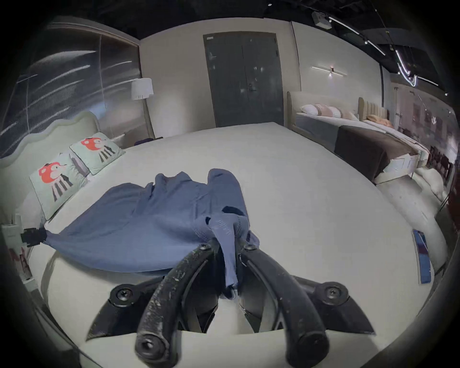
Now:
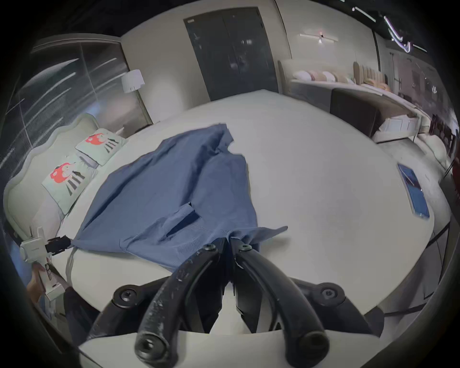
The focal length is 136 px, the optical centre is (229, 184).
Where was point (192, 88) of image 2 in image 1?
[199, 109]
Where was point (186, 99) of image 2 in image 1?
[192, 120]
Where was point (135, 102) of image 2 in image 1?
[140, 112]
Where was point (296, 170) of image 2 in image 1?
[323, 250]
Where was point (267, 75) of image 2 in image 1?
[275, 105]
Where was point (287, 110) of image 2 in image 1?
[304, 155]
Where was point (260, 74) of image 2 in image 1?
[268, 104]
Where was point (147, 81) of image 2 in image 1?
[156, 92]
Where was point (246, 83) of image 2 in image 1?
[253, 111]
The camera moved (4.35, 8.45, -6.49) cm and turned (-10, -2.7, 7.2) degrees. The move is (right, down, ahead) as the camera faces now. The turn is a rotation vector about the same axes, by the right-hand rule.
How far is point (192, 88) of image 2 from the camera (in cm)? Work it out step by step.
Same point in image 1: (199, 109)
Lens distortion: too large to triangulate
Estimated depth ≈ 218.2 cm
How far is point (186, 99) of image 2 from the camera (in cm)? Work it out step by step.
Same point in image 1: (192, 120)
Lens distortion: too large to triangulate
Estimated depth ≈ 231.0 cm
